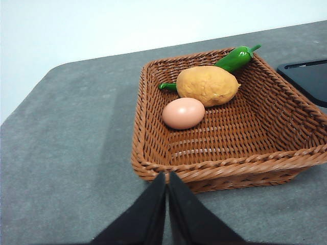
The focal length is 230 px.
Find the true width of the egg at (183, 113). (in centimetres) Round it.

Around 4 cm, I'd say.

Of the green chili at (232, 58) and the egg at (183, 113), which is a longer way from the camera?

The green chili.

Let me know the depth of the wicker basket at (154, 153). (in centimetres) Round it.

Its depth is about 26 cm.

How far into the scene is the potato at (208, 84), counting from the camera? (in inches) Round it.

About 13 in from the camera.

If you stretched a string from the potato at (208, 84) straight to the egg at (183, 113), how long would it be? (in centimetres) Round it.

It comes to 6 cm.

